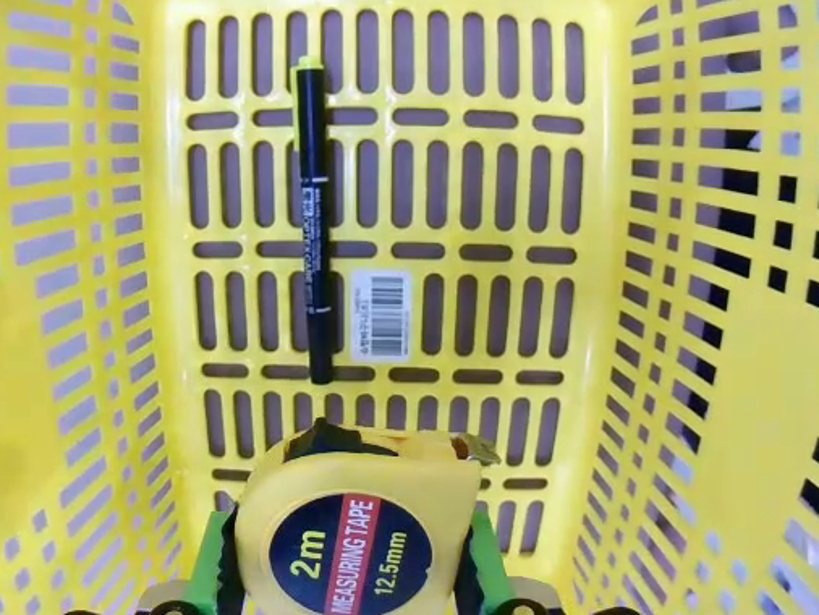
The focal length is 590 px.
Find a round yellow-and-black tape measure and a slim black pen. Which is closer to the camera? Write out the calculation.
Round yellow-and-black tape measure: at (358, 539), depth ≈ 12.3 cm
Slim black pen: at (311, 212), depth ≈ 21.8 cm
Depths: 12.3 < 21.8
Answer: round yellow-and-black tape measure
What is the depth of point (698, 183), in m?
0.157
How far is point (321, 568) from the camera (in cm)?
12.5
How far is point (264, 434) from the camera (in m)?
0.265
